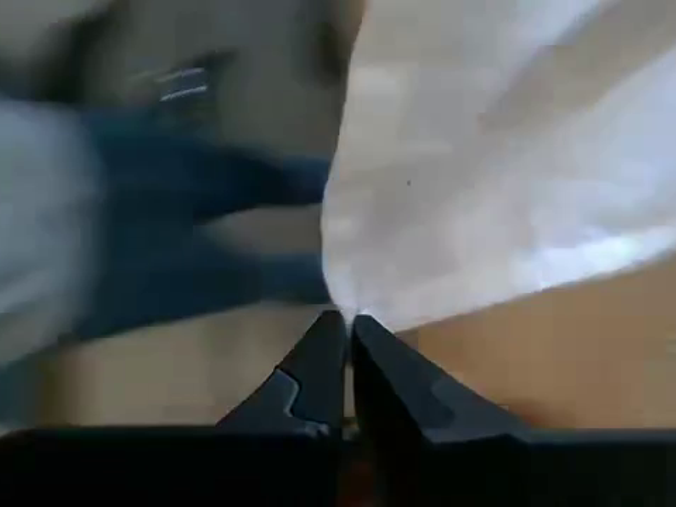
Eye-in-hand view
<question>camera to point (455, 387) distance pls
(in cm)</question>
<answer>7.0 centimetres</answer>
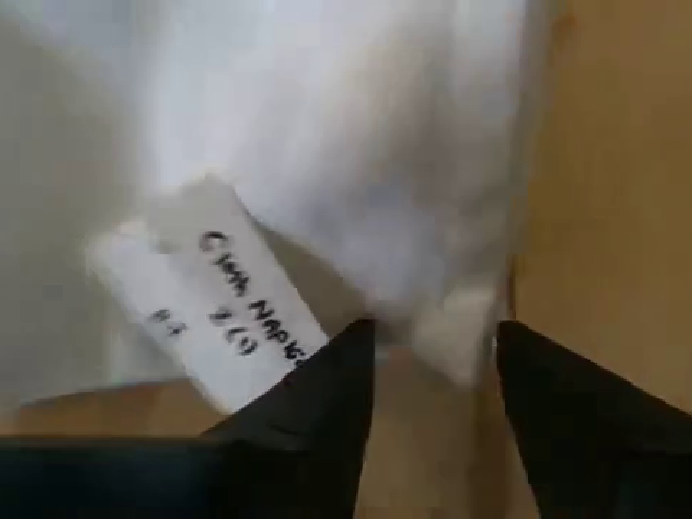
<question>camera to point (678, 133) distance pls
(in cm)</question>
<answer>14.1 centimetres</answer>
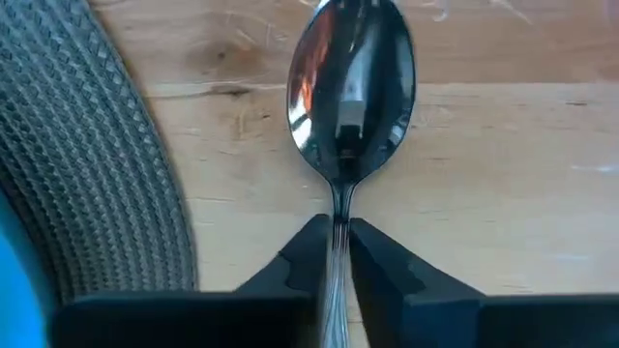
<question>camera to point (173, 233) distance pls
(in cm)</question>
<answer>11.0 centimetres</answer>
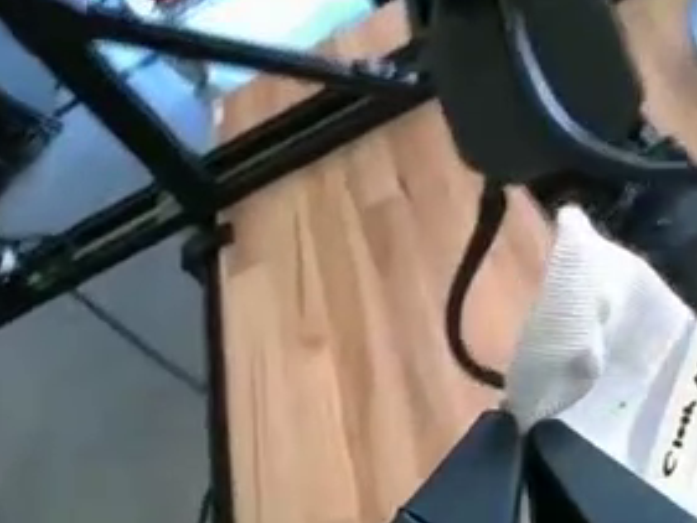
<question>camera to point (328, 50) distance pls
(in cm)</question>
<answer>91.5 centimetres</answer>
